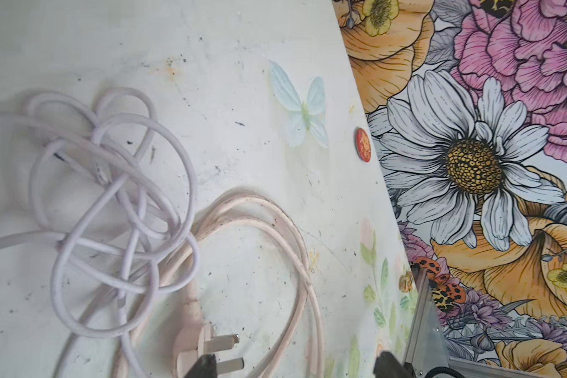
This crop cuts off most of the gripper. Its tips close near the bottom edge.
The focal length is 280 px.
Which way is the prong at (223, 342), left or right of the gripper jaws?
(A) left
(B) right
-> (A)
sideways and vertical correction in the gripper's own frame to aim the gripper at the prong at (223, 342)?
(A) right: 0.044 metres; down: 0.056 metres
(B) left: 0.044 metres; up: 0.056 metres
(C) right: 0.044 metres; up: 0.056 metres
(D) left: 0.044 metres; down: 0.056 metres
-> (D)
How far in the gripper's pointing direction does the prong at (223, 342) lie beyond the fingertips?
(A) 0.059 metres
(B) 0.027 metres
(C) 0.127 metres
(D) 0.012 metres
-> (A)
